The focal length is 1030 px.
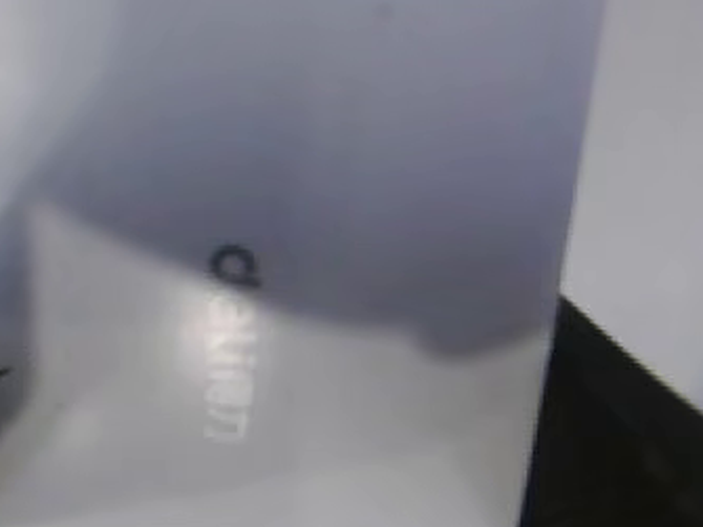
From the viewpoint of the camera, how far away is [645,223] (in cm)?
26.3

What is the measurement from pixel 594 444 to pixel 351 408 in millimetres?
25

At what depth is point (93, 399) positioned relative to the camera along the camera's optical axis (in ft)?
0.35

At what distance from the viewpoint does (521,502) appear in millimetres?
113

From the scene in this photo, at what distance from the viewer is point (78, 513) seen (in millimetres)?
114

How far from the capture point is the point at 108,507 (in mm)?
114

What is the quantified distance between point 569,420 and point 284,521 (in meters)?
0.03

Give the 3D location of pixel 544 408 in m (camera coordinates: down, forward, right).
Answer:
(0.014, 0.105, 0.018)

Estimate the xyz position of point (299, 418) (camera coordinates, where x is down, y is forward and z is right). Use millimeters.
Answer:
(16, 108, -5)

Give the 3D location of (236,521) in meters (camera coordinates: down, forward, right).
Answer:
(0.028, 0.115, -0.013)

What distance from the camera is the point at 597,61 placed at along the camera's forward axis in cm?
24.1

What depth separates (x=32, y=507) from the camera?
0.372ft

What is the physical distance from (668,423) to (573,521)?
0.01 m

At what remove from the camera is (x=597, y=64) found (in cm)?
24.1

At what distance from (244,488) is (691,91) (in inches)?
6.88

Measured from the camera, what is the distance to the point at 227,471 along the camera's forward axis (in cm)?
11.1
